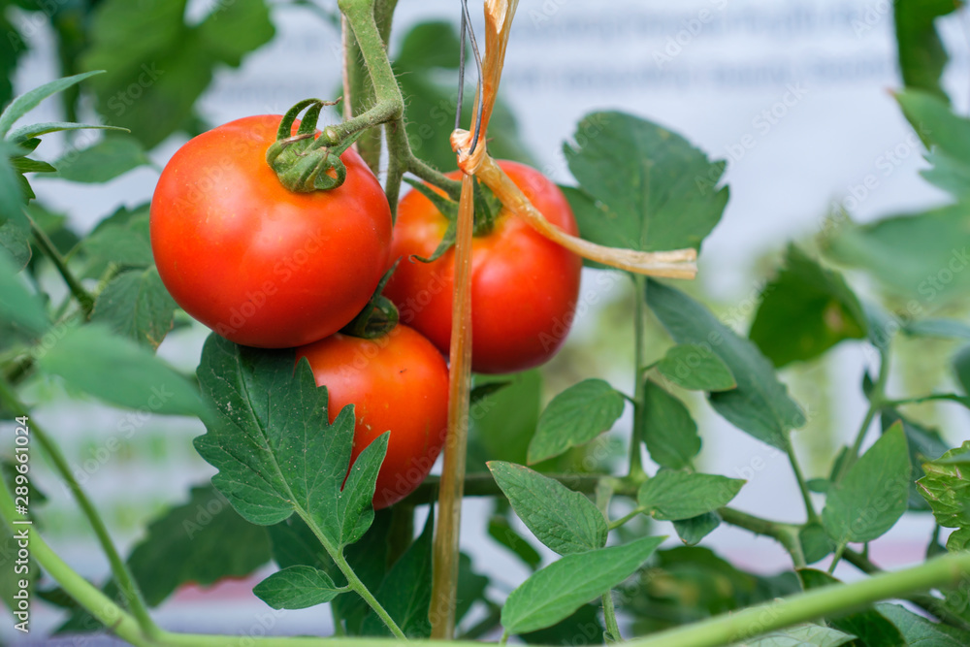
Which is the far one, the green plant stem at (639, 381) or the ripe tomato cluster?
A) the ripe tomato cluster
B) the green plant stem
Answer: B
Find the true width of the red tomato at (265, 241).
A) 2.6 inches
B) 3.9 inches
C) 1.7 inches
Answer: A
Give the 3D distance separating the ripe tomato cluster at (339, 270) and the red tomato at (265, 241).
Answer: 0.8 inches
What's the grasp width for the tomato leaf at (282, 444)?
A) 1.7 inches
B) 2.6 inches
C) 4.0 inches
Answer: A
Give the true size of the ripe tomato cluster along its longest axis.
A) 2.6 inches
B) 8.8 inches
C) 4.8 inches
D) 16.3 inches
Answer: C
